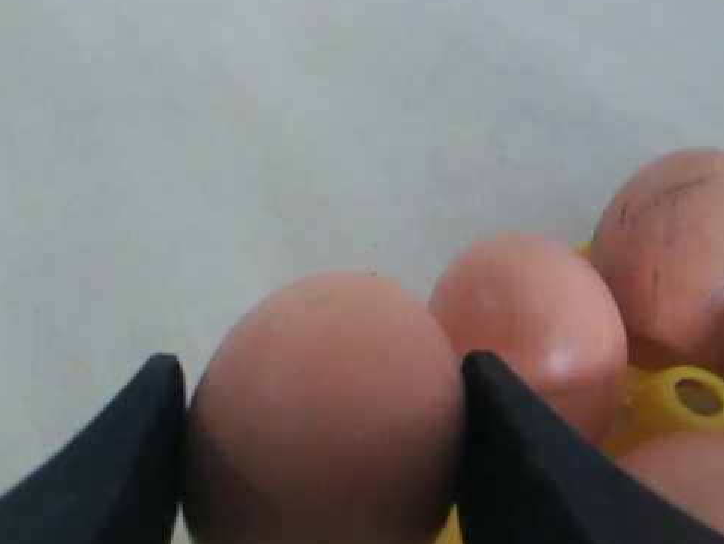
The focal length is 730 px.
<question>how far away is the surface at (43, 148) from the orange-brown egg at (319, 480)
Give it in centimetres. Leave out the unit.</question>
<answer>23</answer>
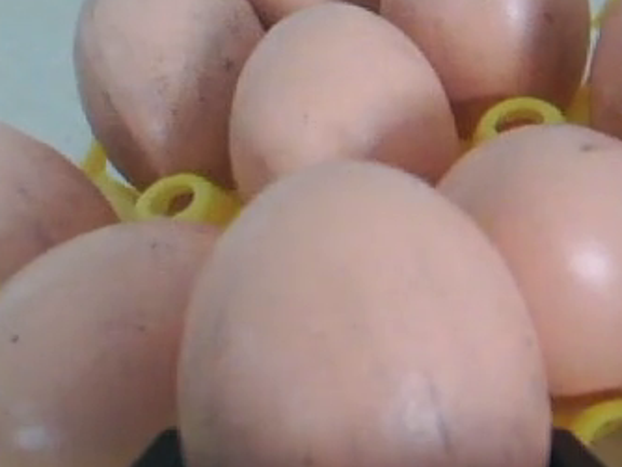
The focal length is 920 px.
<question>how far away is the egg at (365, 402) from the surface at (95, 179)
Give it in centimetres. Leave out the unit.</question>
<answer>12</answer>
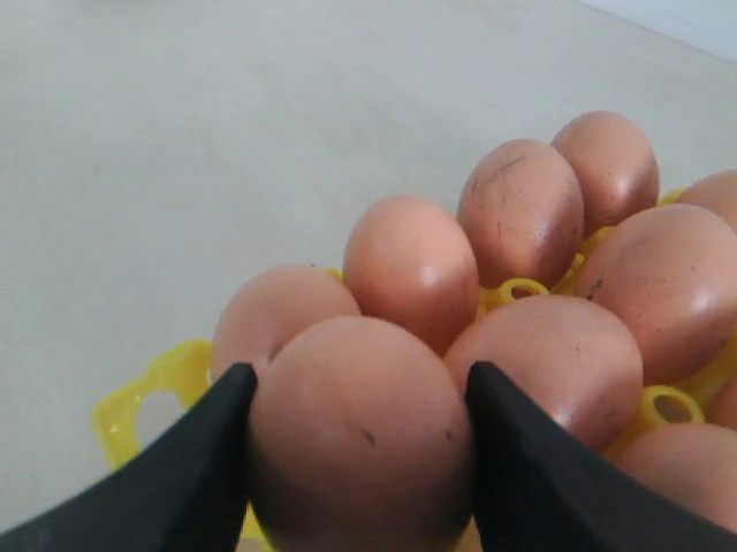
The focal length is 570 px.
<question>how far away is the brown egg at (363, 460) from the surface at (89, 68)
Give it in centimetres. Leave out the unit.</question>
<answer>39</answer>
